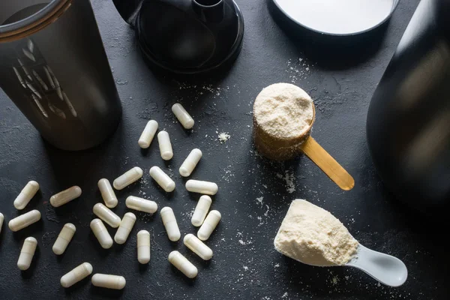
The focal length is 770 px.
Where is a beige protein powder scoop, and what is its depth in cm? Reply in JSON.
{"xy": [292, 130], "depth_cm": 47.6}
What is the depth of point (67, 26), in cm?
42.8
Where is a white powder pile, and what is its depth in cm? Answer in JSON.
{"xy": [314, 236], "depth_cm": 46.6}
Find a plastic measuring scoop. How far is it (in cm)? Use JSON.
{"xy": [374, 266], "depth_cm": 46.9}
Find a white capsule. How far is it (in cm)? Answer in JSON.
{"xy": [109, 281], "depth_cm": 47.3}
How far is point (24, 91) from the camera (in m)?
0.450
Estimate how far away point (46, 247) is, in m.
0.488
